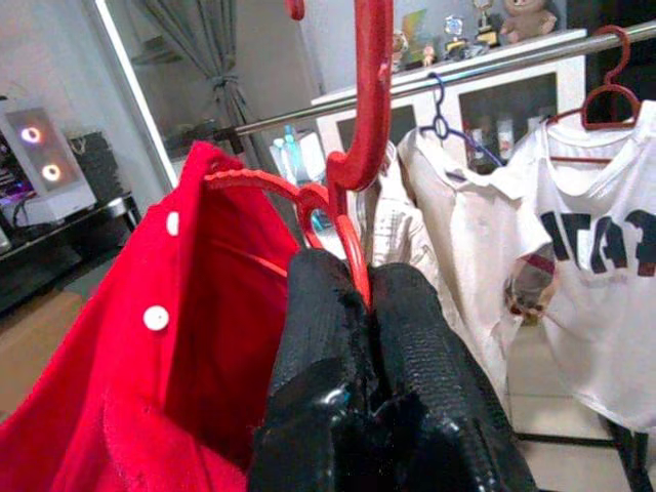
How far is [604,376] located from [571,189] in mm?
348

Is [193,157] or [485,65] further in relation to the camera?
[485,65]

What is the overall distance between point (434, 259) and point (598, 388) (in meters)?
0.43

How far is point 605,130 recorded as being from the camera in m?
0.60

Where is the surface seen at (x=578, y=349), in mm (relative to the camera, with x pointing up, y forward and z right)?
(-199, 744, 455)

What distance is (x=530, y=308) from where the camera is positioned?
60.7 cm

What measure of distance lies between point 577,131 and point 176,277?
0.67 m

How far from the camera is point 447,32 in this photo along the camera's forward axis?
1234 mm

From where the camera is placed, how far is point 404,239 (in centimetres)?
62.3

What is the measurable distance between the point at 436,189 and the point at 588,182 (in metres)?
0.23

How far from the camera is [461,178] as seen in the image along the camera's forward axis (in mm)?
666

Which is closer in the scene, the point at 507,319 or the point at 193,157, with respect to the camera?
the point at 193,157

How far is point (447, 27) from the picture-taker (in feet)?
4.03

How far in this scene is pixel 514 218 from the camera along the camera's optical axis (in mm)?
575

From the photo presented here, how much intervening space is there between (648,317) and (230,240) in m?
0.70

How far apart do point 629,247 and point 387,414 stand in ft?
2.33

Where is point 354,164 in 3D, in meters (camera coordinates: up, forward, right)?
(0.014, 0.079, 0.005)

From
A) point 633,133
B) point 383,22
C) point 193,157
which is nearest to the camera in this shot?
point 383,22

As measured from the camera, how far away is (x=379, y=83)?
0.07 m

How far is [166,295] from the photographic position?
166mm

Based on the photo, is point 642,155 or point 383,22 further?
point 642,155

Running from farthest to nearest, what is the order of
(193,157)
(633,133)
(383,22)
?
(633,133) → (193,157) → (383,22)

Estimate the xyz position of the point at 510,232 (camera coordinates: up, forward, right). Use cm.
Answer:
(1.0, 59.0, 26.3)
